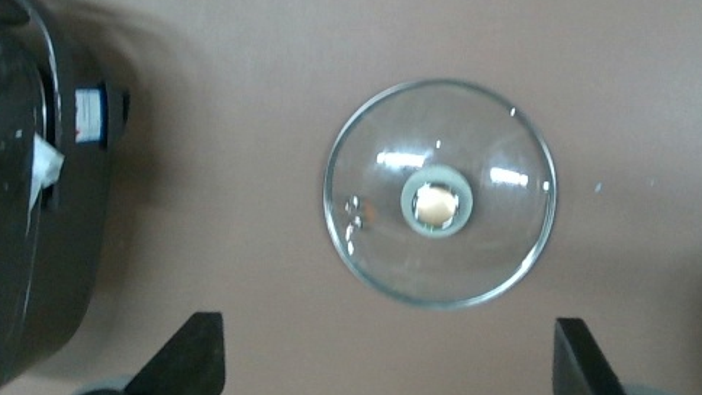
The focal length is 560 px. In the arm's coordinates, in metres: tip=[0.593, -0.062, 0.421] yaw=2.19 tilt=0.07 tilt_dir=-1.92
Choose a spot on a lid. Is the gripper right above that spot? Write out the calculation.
Lid: at (441, 176)
Where the gripper would land: (430, 188)
Gap right in the picture: about 0.011 m
Gap up in the picture: about 0.010 m
Picture right, in the arm's axes = (cos(yaw), sin(yaw)) = (cos(2.19), sin(2.19)) = (-0.580, 0.814)
Picture up, in the arm's axes = (-sin(yaw), cos(yaw)) = (-0.814, -0.580)
Move = gap right * picture right + gap up * picture up = 0.011 * (-0.580, 0.814) + 0.010 * (-0.814, -0.580) = (-0.015, 0.003) m
Goal = tip + move = (0.593, -0.062) + (-0.015, 0.003) = (0.578, -0.059) m
Distance to move = sqrt((-0.015)^2 + 0.003^2) = 0.015 m
Lined up (within 0.02 m)? 0.015 < 0.02, so yes
